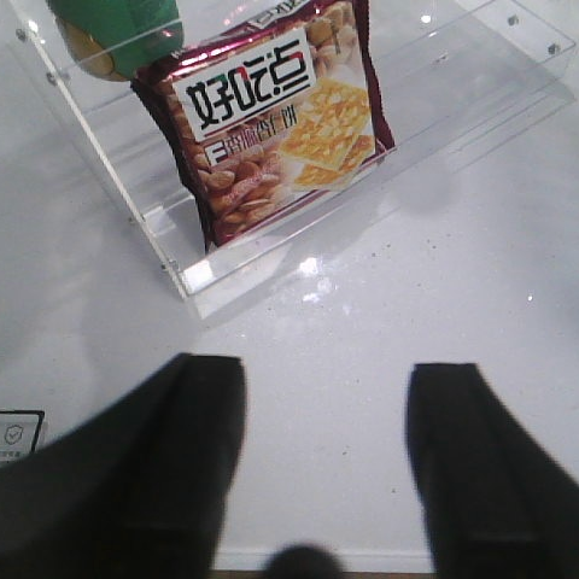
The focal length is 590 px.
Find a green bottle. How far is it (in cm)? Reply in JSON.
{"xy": [113, 36], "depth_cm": 30.9}
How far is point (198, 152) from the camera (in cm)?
32.7
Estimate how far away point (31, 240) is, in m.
0.400
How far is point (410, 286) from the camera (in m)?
0.378
